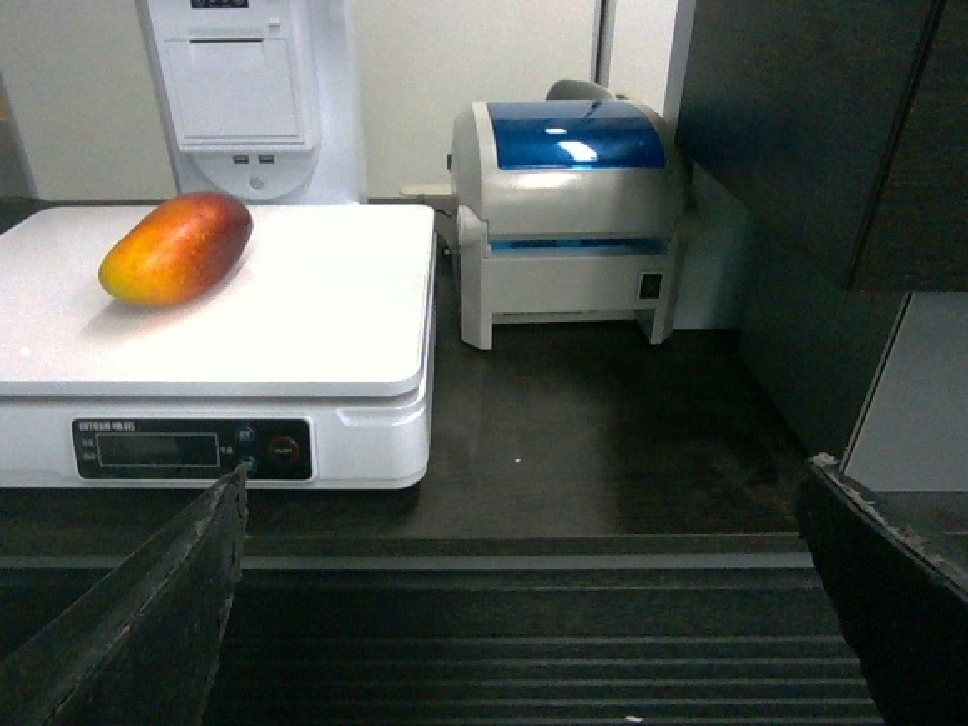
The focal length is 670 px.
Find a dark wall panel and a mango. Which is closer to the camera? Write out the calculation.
Dark wall panel: at (840, 124), depth ≈ 27.4 cm
Mango: at (174, 247), depth ≈ 40.9 cm
Compare the depths: 27.4 < 40.9
Closer to the camera: dark wall panel
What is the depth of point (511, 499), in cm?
40.1
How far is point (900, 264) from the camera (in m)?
0.264
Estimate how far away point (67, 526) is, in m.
0.380
